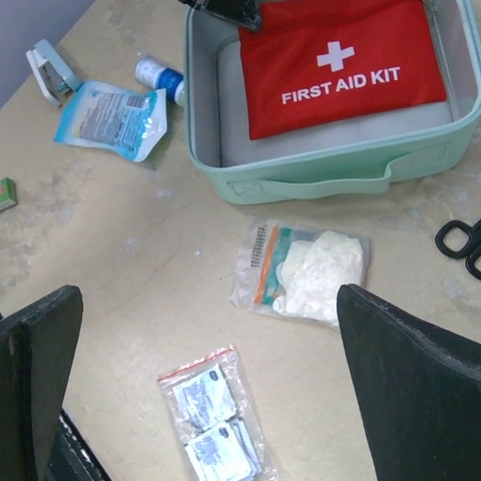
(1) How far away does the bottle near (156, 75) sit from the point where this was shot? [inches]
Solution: 20.4 in
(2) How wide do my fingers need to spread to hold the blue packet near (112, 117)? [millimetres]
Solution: 79 mm
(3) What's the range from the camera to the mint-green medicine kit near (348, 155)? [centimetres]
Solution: 36.0 cm
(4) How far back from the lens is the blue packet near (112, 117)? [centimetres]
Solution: 54.2 cm
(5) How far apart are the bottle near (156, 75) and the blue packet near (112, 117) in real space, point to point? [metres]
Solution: 0.076 m
